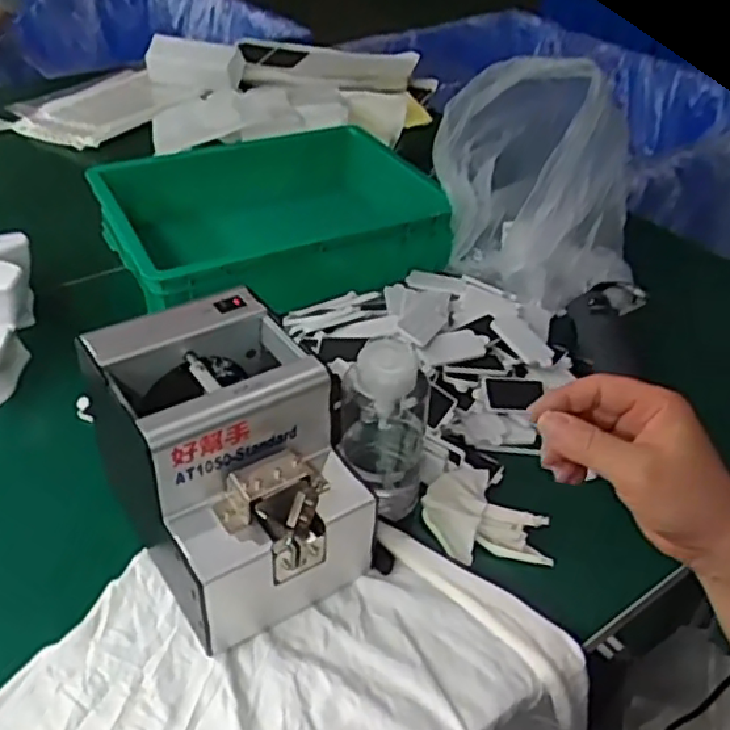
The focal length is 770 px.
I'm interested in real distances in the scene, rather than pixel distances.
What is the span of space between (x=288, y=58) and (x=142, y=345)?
939 mm

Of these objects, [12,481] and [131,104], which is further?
[131,104]

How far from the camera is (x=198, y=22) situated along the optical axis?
1.674 meters

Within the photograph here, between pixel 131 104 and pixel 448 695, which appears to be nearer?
pixel 448 695

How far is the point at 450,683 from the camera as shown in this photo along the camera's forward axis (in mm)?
481

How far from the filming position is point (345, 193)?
0.945 m

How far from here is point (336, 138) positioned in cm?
94.5

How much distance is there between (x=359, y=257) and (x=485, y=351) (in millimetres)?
170

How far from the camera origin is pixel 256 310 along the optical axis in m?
0.535

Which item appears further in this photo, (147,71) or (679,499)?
(147,71)

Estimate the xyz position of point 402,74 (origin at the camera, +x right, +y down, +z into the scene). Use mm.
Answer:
(60, -463, 1230)

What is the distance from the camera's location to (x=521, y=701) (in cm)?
48.2

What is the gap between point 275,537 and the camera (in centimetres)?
47.0

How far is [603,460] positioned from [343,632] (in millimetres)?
203

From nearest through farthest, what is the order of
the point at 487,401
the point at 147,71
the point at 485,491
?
the point at 485,491
the point at 487,401
the point at 147,71

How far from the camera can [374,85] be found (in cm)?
123.9

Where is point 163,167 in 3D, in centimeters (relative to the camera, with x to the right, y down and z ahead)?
(-22.2, -21.8, 85.1)

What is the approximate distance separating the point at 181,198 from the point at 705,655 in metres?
0.833

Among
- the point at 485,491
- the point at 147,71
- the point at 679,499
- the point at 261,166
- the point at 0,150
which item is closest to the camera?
the point at 679,499

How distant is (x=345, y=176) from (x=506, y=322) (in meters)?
0.324

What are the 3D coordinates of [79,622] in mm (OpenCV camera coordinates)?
(-186, 168, 503)

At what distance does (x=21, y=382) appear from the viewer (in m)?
0.683

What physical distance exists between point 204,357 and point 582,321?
0.381 meters
